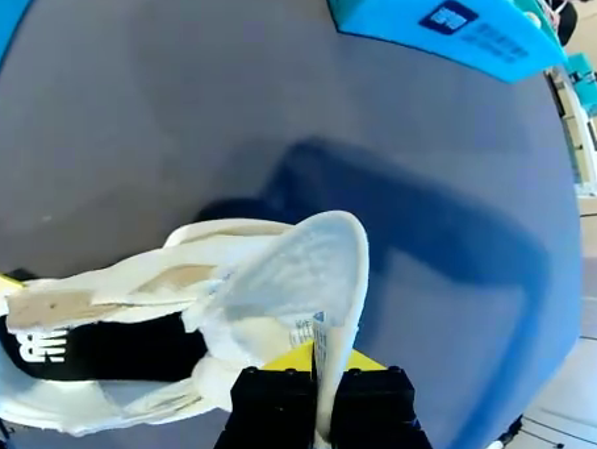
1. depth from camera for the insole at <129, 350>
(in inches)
5.9 inches.
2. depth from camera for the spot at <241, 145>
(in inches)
8.1 inches.
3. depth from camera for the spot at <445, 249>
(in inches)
10.2 inches.
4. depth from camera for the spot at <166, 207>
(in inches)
7.4 inches.
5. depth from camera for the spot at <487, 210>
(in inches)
11.3 inches.
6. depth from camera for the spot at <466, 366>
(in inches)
10.4 inches.
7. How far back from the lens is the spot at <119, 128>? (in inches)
7.0 inches.
